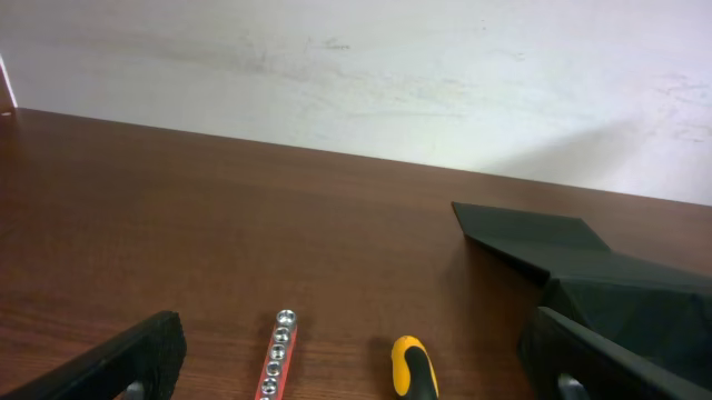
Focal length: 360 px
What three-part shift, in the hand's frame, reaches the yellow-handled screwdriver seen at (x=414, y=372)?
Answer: 3.9 cm right, 13.9 cm down and 9.6 cm forward
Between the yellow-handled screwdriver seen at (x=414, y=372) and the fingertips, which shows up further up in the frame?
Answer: the fingertips
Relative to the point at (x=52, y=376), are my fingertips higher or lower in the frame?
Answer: higher
